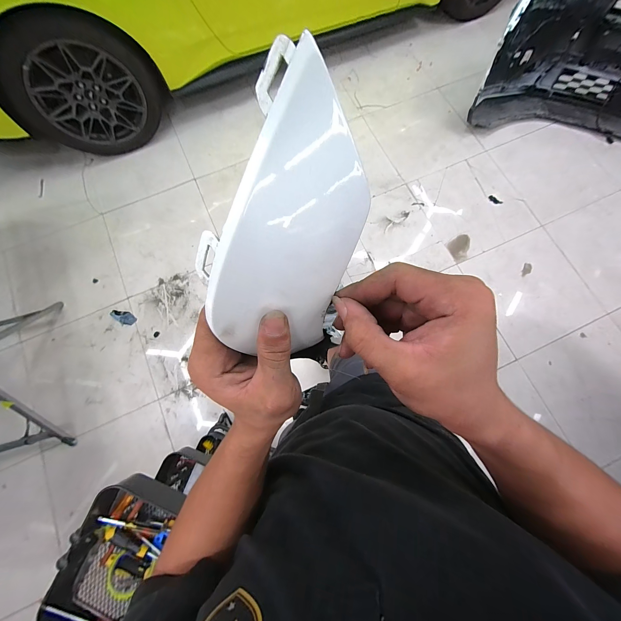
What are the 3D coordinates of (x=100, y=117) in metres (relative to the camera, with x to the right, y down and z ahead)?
(-1.205, -1.109, 1.536)

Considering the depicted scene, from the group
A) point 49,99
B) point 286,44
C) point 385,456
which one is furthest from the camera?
point 49,99

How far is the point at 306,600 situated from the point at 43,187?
2496mm

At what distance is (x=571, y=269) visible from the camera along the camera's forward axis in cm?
157.8

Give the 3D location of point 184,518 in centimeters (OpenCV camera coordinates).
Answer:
(-13.4, 22.2, 28.5)

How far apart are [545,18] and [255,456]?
2.586 metres

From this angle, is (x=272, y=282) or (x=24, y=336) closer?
(x=272, y=282)

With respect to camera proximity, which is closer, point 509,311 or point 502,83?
point 509,311

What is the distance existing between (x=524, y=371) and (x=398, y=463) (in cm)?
159.2

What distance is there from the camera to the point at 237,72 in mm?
1781

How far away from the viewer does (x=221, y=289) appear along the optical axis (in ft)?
0.478

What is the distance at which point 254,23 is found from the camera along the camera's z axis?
5.640 ft

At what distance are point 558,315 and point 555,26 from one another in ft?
5.484

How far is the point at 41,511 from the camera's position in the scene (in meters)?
1.434

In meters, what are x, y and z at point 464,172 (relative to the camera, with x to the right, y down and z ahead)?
(0.996, -0.890, 1.734)

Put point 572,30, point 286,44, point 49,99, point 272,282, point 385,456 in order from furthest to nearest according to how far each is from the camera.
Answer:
point 572,30 → point 49,99 → point 385,456 → point 272,282 → point 286,44

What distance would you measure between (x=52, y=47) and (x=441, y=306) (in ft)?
6.439

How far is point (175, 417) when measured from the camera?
1405 mm

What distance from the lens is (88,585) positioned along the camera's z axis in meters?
0.649

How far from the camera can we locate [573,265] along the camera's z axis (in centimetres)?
158.1

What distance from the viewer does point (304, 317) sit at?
7.37 inches

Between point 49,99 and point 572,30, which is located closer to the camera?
point 49,99

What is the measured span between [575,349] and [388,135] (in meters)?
1.707
